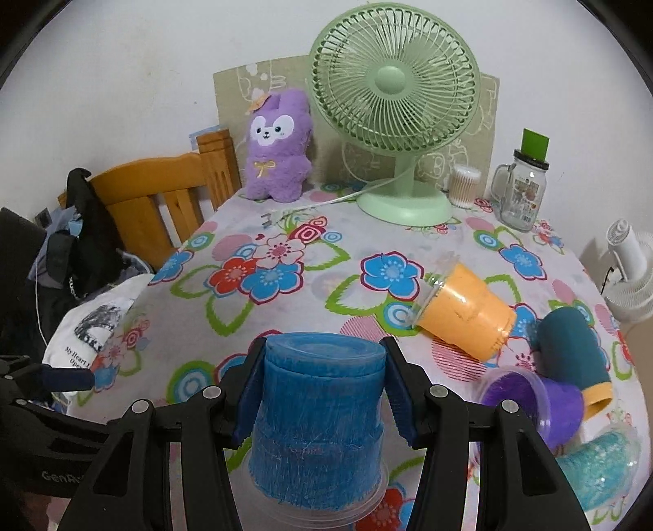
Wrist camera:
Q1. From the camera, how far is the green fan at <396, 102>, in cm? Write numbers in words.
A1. Twenty-three centimetres.

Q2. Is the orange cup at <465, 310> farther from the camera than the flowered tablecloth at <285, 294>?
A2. No.

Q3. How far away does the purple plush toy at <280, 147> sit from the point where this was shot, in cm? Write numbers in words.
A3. Thirty-nine centimetres.

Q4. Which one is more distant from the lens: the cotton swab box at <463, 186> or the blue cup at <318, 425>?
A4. The cotton swab box.

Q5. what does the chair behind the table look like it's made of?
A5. light-coloured wood

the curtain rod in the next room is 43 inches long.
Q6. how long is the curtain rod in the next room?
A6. the curtain rod is 43 inches long.

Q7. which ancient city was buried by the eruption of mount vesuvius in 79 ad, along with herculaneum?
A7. pompeii was buried by that eruption.

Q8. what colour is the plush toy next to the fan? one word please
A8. purple

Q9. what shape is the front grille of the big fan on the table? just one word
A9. round

